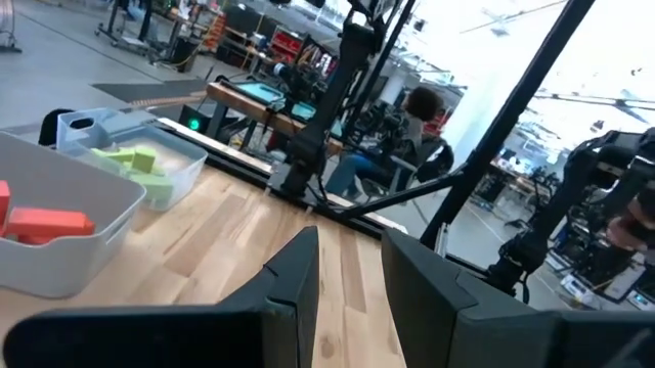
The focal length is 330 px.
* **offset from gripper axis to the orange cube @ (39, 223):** left: 301 millimetres and down: 91 millimetres
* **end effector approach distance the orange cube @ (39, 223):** 198 millimetres
